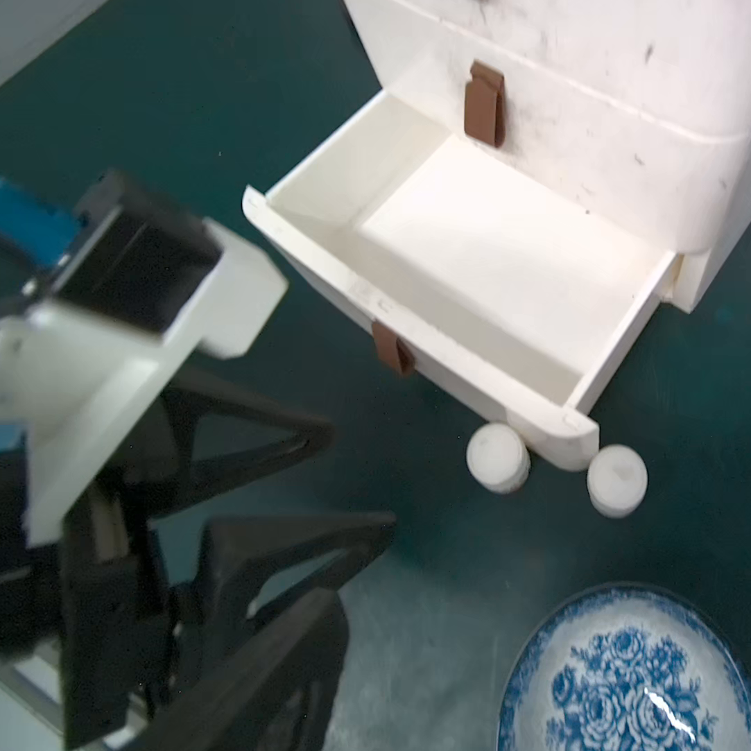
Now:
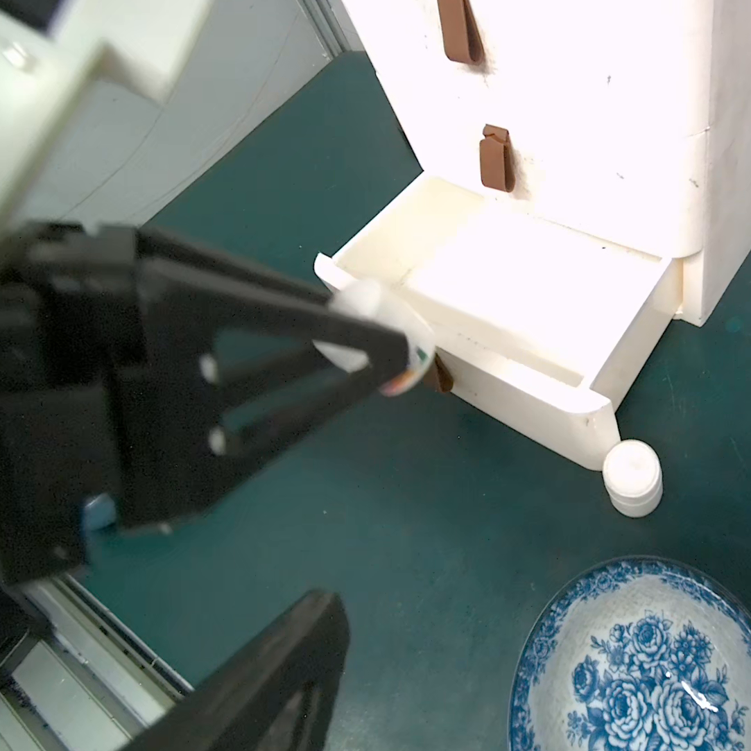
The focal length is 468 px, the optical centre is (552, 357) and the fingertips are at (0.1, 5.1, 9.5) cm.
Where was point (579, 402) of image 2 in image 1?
[565, 426]
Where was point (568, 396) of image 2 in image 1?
[554, 418]
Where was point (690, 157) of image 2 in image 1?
[725, 156]
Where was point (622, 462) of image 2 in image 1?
[608, 472]
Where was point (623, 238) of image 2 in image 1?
[625, 221]
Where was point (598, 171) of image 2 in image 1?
[611, 147]
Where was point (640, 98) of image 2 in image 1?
[679, 83]
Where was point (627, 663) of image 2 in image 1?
[604, 669]
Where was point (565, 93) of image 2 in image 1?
[585, 52]
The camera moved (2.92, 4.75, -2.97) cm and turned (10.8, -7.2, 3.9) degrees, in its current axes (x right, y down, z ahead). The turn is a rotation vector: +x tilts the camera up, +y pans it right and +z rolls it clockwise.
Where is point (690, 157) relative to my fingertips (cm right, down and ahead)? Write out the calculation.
Same point in image 1: (725, 156)
Lens distortion: small
Without the rotation = (725, 156) rotated by (-10.8, 7.2, -3.9) degrees = (771, 233)
Parallax in x = 771 - 690 = 81 px
Pixels from centre = 771 - 552 = 219 px
Depth = (focal length × move right - pixels from centre × move ahead) / parallax = (468 × 2.92 - 219 × (-2.97)) / 81 = (1366.56 - (-650.43)) / 81 = 2016.99 / 81 = 24.9 cm
Right of the camera ≈ 7.3 cm
Down from the camera ≈ -10.0 cm
Offset = (right, down, depth) - fingertips = (7.3, -10.0, 24.9) - (0.1, 5.1, 9.5) = (7.2, -15.1, 15.4) cm
Would the fingertips close on that exact spot? no
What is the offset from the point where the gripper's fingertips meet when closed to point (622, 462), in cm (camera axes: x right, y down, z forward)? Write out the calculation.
Same point in image 1: (608, 472)
Lens distortion: small
Without the rotation = (608, 472) rotated by (-10.8, 7.2, -3.9) degrees = (687, 569)
Parallax in y = 569 - 462 = 107 px
Pixels from centre = 569 - 357 = 212 px
Depth = (focal length × move down - pixels from centre × move ahead) / parallax = (468 × 4.75 - 212 × (-2.97)) / 107 = (2223 - (-629.64)) / 107 = 2852.64 / 107 = 26.7 cm
Right of the camera ≈ 4.0 cm
Down from the camera ≈ 5.6 cm
Offset = (right, down, depth) - fingertips = (4.0, 5.6, 26.7) - (0.1, 5.1, 9.5) = (3.9, 0.5, 17.2) cm
Would the fingertips close on that exact spot? no
